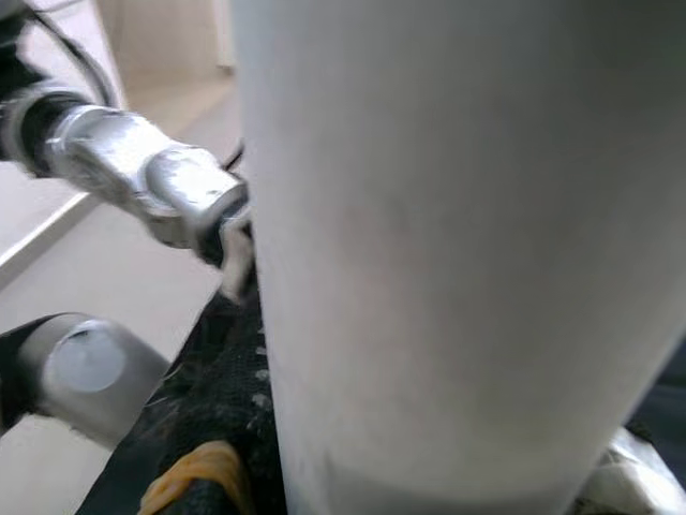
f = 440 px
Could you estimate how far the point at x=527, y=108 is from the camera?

I'd estimate 3.6 centimeters.

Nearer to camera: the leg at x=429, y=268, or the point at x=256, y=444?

It looks like the leg at x=429, y=268 is nearer.

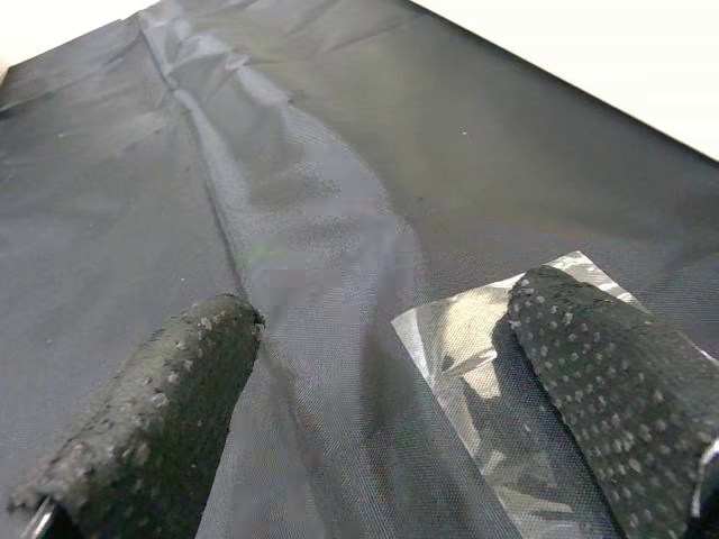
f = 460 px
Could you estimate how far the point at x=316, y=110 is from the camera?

I'd estimate 22.4 centimeters.

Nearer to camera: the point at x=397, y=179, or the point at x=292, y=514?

It looks like the point at x=292, y=514 is nearer.

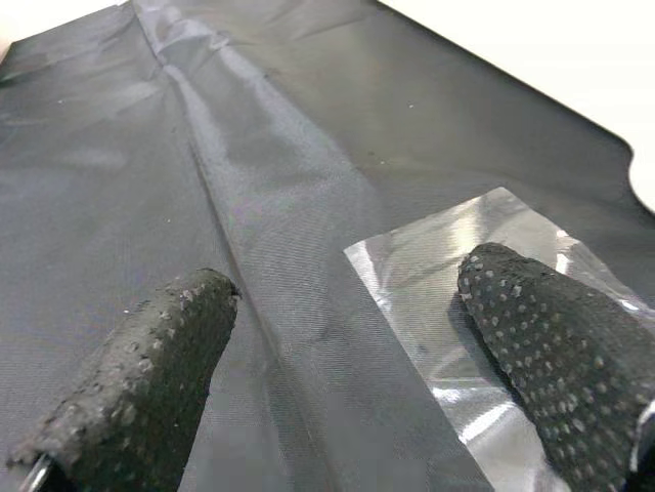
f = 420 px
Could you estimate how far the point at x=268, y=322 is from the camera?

I'd estimate 12.6 centimeters.

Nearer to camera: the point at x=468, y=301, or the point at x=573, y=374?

It looks like the point at x=573, y=374 is nearer.

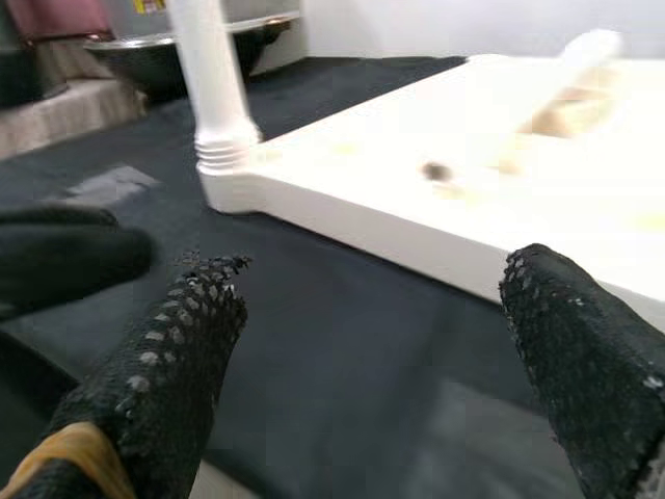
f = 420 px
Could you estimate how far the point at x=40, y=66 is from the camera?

I'd estimate 79.1 centimeters.

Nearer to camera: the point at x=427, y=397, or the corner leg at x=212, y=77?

It looks like the point at x=427, y=397 is nearer.

